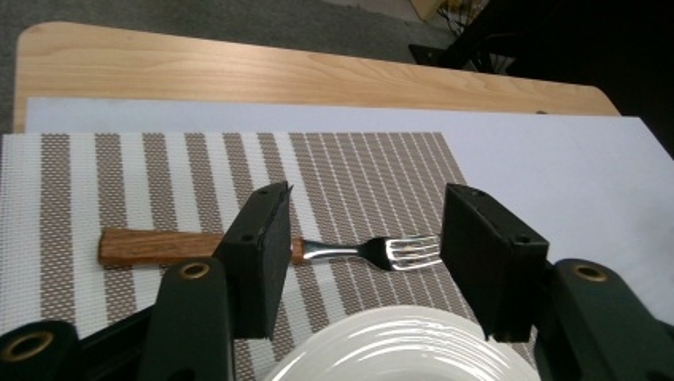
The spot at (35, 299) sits 14.6cm from the camera.
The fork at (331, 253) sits 21.0cm from the camera.
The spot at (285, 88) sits 29.4cm from the camera.
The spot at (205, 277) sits 6.6cm from the camera.
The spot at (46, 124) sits 18.2cm from the camera.
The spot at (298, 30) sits 142.0cm from the camera.
